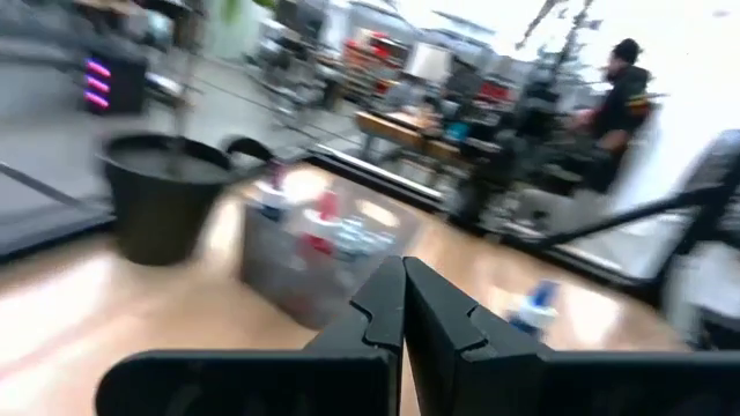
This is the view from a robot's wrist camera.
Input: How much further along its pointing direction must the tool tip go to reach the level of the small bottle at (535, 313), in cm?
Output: ~17.2 cm.
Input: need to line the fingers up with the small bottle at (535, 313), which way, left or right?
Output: Right.
